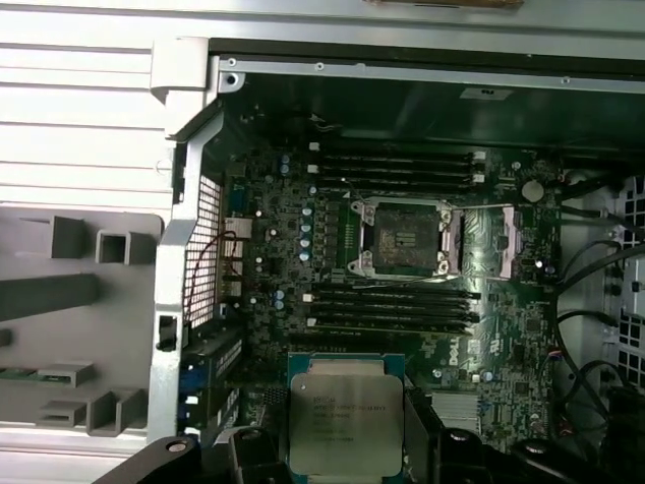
The surface at (138,435) to the cpu at (344,419), how far?
a) 190.4 cm
b) 57.8 cm
c) 104.9 cm
d) 31.9 cm
d
How far away from the viewer does the cpu at (344,419) sit?
a) 30.9 cm
b) 15.0 cm
c) 63.7 cm
b
Judge whether the dark square socket at (402,239) lies more than 60 cm away from the camera.
a) No
b) Yes
a
Tell me the distance from the camera to the surface at (123,322).
a) 16.4 cm
b) 25.2 cm
c) 59.6 cm
d) 38.8 cm
d
Which one is closer up, the surface at (42,53) or the surface at (383,457)?
a) the surface at (383,457)
b) the surface at (42,53)
a
How much depth separates the surface at (626,269) from the surface at (305,322)?
a) 5.2 cm
b) 2.6 cm
c) 7.2 cm
d) 3.7 cm
c
I want to know how far the surface at (138,435) is from the camera.
a) 38.1 cm
b) 81.8 cm
a
Distance of the surface at (504,15) from the lens?
a) 39.7 cm
b) 20.3 cm
a
